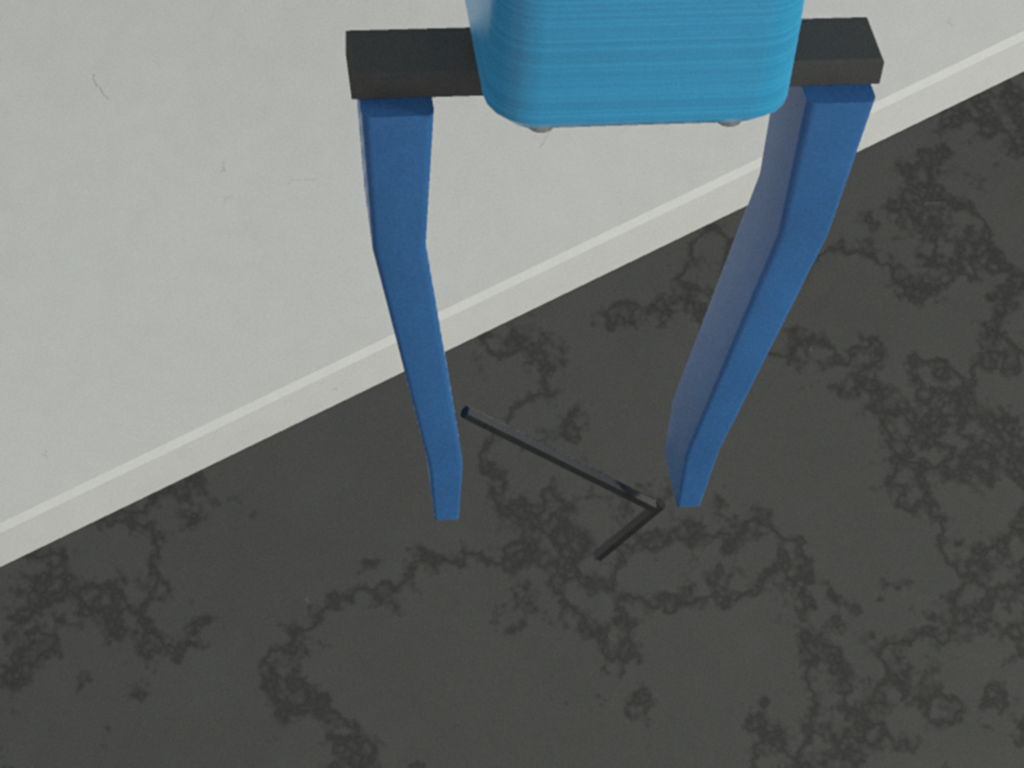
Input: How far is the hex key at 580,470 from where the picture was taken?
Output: Around 51.8 cm
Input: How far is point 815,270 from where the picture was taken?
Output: Around 165.8 cm
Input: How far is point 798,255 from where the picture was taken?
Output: Around 46.8 cm
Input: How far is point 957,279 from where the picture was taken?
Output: Around 165.5 cm
